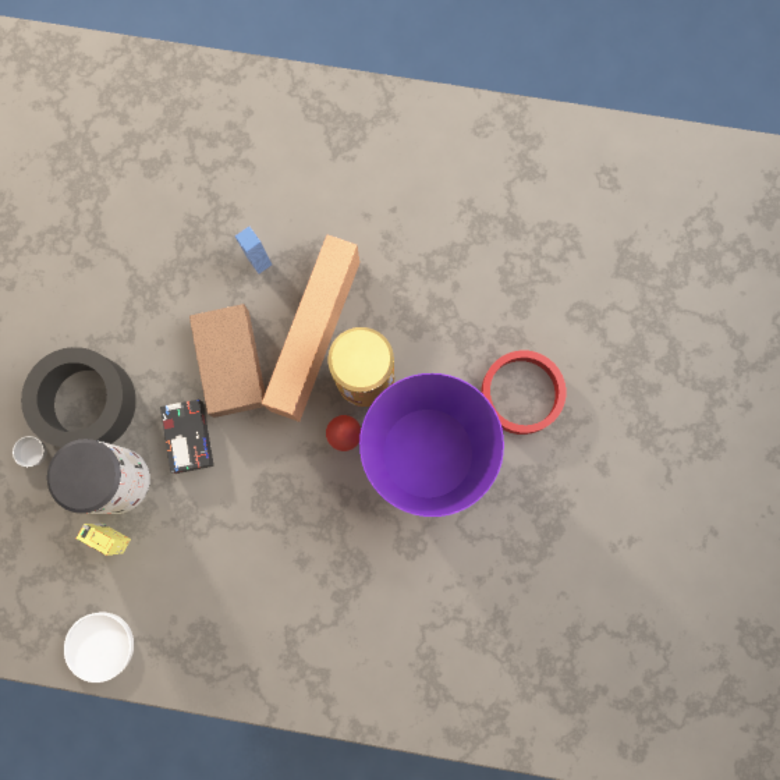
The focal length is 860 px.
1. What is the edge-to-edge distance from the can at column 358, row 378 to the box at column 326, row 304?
2.0 cm
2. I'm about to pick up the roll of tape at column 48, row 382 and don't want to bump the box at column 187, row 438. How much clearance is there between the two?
3.5 cm
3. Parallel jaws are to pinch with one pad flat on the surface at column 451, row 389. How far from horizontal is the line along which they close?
9 deg
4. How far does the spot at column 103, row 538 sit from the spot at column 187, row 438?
13.6 cm
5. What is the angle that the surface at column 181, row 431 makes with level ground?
0 deg
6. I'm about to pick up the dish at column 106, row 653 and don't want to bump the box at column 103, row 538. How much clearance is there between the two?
6.5 cm
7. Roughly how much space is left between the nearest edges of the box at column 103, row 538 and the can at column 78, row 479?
1.2 cm
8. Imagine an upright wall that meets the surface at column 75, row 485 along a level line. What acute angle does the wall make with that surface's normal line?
0 deg
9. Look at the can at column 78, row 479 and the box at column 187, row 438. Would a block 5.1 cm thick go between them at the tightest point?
No
